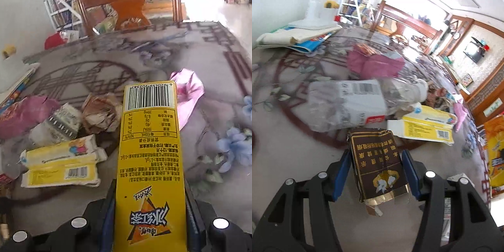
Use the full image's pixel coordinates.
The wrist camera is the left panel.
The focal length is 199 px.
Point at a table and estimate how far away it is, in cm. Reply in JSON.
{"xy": [216, 113], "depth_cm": 29.7}
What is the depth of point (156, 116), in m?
0.118
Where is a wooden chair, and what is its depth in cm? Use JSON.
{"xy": [130, 2], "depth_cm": 63.1}
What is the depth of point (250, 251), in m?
0.063
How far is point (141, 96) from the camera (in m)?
0.127
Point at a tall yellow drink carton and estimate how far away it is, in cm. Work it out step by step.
Location: (150, 178)
Endpoints: (116, 188), (184, 188)
Apparent span = 184 - 116 = 68 px
Physical span: about 3.6 cm
Depth = focal length * physical span / apparent span = 199 * 3.6 / 68 = 10.5 cm
